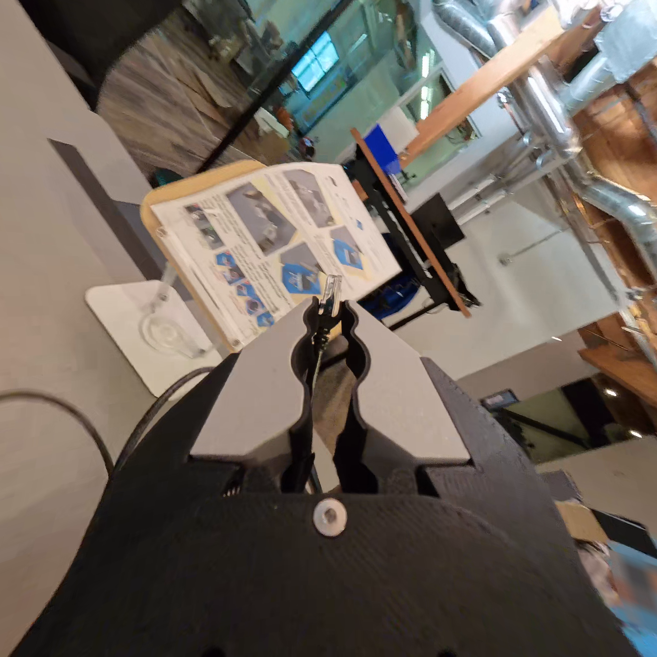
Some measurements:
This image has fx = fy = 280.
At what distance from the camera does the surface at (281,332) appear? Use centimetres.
Around 10.5 centimetres
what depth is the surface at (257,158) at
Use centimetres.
Around 376.1 centimetres
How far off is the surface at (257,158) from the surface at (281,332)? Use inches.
Around 174.6 inches
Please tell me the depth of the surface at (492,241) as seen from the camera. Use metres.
Around 3.975 metres
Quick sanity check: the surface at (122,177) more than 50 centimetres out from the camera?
Yes
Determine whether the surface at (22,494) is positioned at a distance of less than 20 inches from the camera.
Yes
